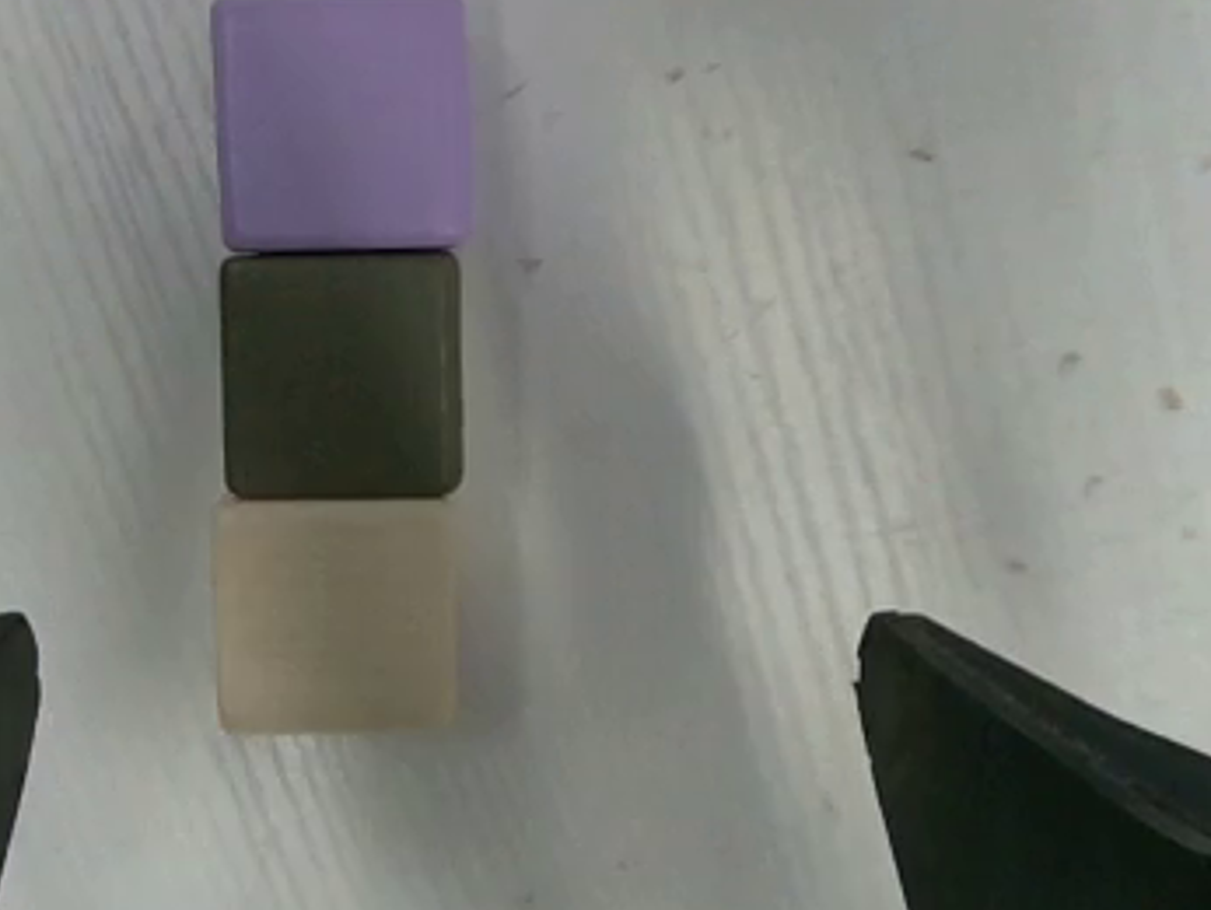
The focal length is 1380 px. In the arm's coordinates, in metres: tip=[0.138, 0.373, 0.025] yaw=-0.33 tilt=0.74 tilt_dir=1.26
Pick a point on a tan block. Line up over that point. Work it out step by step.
Tan block: at (337, 593)
Where the gripper would land: (459, 576)
Offset right in the image ~ -0.015 m
Offset up in the image ~ -0.002 m
Image right, in the arm's axes = (cos(yaw), sin(yaw)) = (cos(-0.33), sin(-0.33)) = (0.946, -0.324)
Image up, in the arm's axes = (-sin(yaw), cos(yaw)) = (0.324, 0.946)
Move = offset right * image right + offset up * image up = -0.015 * (0.946, -0.324) + (-0.002) * (0.324, 0.946) = (-0.015, 0.003) m
Target = tip + move = (0.138, 0.373) + (-0.015, 0.003) = (0.123, 0.376) m
Distance to move = sqrt((-0.015)**2 + 0.003**2) = 0.015 m
Already lined up (within 0.02 m)? 0.015 < 0.02, so yes
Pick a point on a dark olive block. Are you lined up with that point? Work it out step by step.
Dark olive block: at (344, 341)
Where the gripper would land: (459, 576)
Offset right in the image ~ -0.014 m
Offset up in the image ~ 0.028 m
Image right, in the arm's axes = (cos(yaw), sin(yaw)) = (cos(-0.33), sin(-0.33)) = (0.946, -0.324)
Image up, in the arm's axes = (-sin(yaw), cos(yaw)) = (0.324, 0.946)
Move = offset right * image right + offset up * image up = -0.014 * (0.946, -0.324) + 0.028 * (0.324, 0.946) = (-0.004, 0.031) m
Target = tip + move = (0.138, 0.373) + (-0.004, 0.031) = (0.134, 0.404) m
Distance to move = sqrt((-0.004)**2 + 0.031**2) = 0.031 m
Lined up (within 0.02 m)? 0.031 >= 0.02, so no
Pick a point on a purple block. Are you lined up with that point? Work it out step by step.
Purple block: at (344, 92)
Where the gripper would land: (459, 576)
Offset right in the image ~ -0.014 m
Offset up in the image ~ 0.056 m
Image right, in the arm's axes = (cos(yaw), sin(yaw)) = (cos(-0.33), sin(-0.33)) = (0.946, -0.324)
Image up, in the arm's axes = (-sin(yaw), cos(yaw)) = (0.324, 0.946)
Move = offset right * image right + offset up * image up = -0.014 * (0.946, -0.324) + 0.056 * (0.324, 0.946) = (0.005, 0.058) m
Target = tip + move = (0.138, 0.373) + (0.005, 0.058) = (0.143, 0.431) m
Distance to move = sqrt(0.005**2 + 0.058**2) = 0.058 m
Lined up (within 0.02 m)? 0.058 >= 0.02, so no
